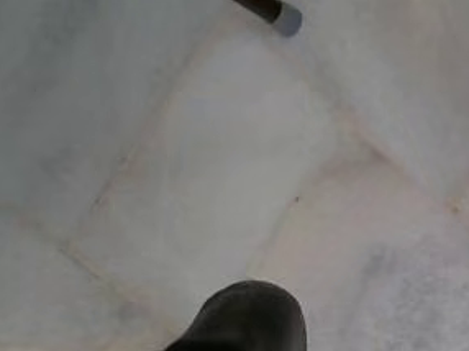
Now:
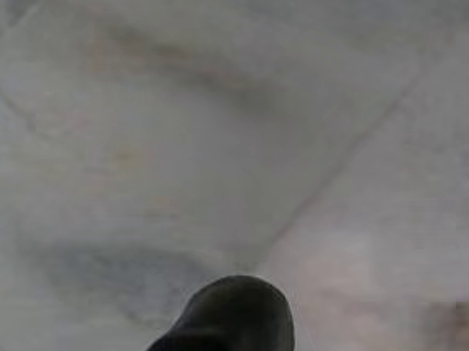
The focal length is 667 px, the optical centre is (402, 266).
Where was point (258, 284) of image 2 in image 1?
on the gripper
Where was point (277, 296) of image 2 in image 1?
on the gripper
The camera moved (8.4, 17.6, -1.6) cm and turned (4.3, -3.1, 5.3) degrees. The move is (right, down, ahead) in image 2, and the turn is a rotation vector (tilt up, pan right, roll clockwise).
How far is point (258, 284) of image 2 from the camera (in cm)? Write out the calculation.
Same point in image 1: it moves with the camera, so can't triangulate
Depth ≈ 10.0 cm
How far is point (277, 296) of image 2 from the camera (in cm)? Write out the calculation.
Same point in image 1: it moves with the camera, so can't triangulate
Depth ≈ 10.2 cm
